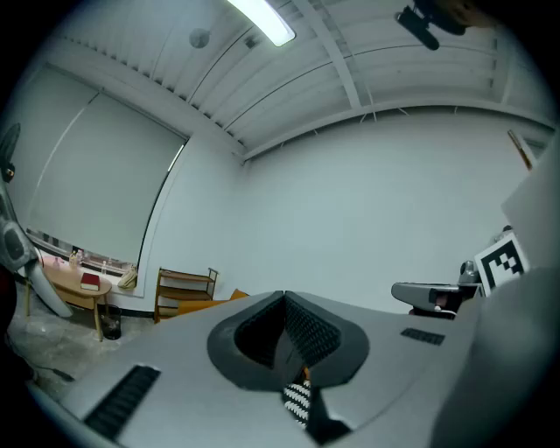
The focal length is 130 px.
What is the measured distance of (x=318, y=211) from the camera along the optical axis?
1.175 meters

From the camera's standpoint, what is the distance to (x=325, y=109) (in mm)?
1266

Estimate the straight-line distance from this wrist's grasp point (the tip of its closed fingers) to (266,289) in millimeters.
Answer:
1251

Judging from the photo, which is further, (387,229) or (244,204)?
(244,204)

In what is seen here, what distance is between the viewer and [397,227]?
0.753m

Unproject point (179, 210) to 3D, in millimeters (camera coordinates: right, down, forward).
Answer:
(-1284, -181, 1429)

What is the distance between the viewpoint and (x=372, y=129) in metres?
1.056

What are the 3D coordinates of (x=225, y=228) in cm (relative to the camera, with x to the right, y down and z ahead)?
(-86.6, 6.4, 194.9)

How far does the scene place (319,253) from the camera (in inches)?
41.11

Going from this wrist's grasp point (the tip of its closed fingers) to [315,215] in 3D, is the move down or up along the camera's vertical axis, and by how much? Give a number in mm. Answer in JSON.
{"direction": "up", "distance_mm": 135}

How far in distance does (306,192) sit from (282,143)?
1067 mm

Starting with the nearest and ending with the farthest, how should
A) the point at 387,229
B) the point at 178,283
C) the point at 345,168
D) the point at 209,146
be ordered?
the point at 387,229, the point at 345,168, the point at 178,283, the point at 209,146

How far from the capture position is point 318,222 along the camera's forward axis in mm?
1134

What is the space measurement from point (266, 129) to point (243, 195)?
1075 mm

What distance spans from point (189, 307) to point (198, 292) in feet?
2.053

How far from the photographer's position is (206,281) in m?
1.454

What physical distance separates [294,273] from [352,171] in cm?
105.9

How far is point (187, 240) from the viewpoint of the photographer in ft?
4.922

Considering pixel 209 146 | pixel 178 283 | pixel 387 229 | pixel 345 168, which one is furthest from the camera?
pixel 209 146

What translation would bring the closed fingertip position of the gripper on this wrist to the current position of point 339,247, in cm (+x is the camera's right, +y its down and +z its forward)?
(43.9, 12.2, 86.0)

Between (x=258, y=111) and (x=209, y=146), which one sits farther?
(x=209, y=146)

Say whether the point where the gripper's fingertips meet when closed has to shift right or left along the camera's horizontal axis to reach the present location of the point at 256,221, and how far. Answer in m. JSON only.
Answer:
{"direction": "left", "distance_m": 0.308}

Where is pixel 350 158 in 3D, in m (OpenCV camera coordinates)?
(0.675, -0.646, 1.130)

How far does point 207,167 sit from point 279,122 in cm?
122.2

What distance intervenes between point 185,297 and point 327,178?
2034 millimetres

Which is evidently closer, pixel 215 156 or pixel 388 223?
pixel 388 223

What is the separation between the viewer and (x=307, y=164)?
1428mm
